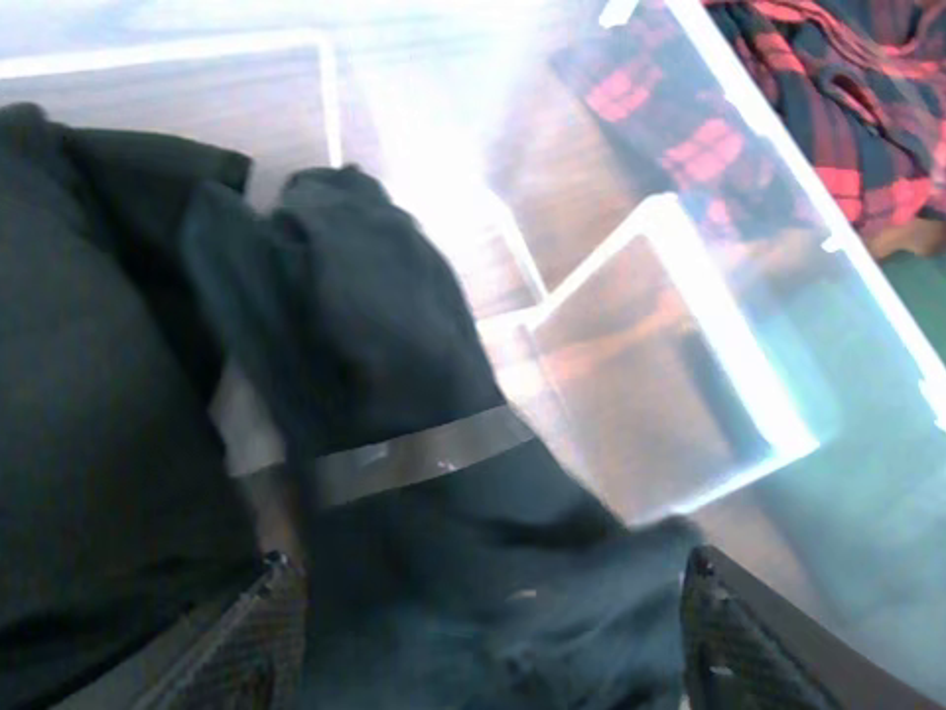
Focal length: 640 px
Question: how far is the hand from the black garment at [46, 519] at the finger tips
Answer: Close to 9.2 centimetres.

